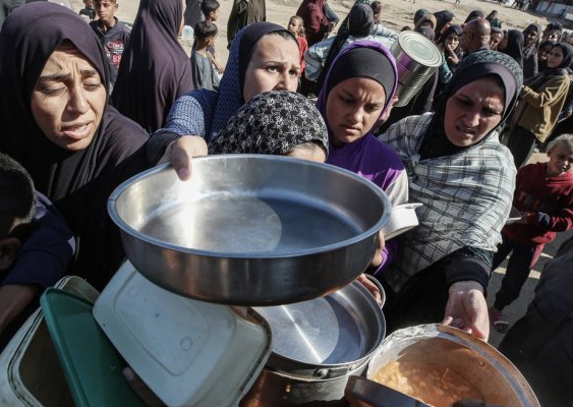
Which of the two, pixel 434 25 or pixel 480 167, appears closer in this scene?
pixel 480 167

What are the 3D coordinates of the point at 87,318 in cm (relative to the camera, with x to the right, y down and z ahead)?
(-45, 26, 95)

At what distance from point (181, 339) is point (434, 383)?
2.76 ft

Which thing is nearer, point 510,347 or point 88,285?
point 88,285

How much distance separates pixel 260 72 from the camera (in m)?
1.87

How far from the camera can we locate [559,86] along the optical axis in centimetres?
482

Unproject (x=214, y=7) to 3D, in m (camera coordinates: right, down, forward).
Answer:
(-1.04, -2.81, 5.86)

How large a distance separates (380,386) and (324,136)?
0.78 meters

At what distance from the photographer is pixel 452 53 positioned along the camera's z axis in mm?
5545

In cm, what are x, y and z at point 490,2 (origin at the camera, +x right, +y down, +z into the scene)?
(1911, -1899, 3995)

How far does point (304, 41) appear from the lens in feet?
19.2

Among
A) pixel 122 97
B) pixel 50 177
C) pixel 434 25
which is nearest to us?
pixel 50 177

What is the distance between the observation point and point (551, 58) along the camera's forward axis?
223 inches

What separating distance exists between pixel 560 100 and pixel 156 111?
175 inches

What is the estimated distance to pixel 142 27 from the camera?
3039mm

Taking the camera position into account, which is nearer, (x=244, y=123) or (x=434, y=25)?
(x=244, y=123)

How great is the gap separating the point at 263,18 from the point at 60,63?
22.0ft

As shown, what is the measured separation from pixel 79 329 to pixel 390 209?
69 cm

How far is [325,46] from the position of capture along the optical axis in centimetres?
489

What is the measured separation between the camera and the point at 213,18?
6051 millimetres

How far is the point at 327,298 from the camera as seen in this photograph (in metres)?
1.29

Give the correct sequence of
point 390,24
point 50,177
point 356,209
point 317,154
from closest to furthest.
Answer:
point 356,209 → point 317,154 → point 50,177 → point 390,24

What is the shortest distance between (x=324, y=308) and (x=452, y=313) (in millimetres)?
545
